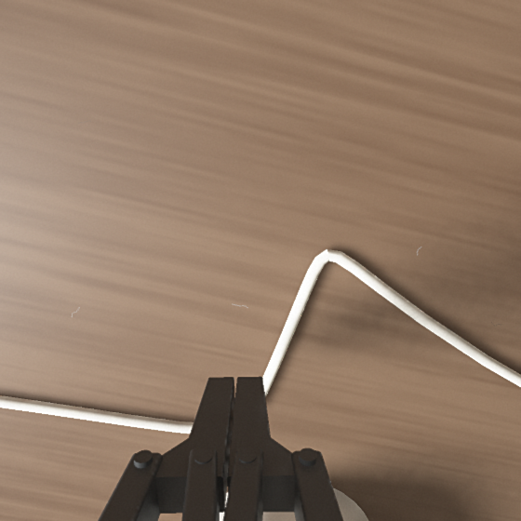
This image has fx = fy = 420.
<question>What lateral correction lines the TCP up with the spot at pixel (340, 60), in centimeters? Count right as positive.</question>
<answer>3.6</answer>
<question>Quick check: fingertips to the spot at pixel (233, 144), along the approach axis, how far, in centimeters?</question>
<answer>3.0</answer>
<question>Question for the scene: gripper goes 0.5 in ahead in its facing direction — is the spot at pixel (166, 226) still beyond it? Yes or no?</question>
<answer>Yes</answer>
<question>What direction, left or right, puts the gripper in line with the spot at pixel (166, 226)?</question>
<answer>left</answer>
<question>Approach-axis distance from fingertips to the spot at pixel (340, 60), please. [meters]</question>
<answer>0.030</answer>
